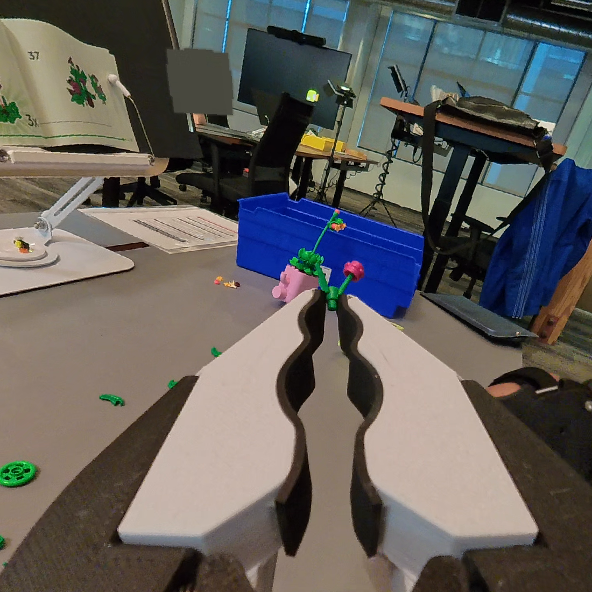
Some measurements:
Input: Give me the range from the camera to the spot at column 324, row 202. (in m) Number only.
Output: 4.93
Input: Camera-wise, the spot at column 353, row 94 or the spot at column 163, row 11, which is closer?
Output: spot at column 163, row 11
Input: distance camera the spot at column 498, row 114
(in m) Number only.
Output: 1.64
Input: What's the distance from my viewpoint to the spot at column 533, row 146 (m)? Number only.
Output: 1.62
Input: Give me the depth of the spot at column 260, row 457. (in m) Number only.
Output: 0.08
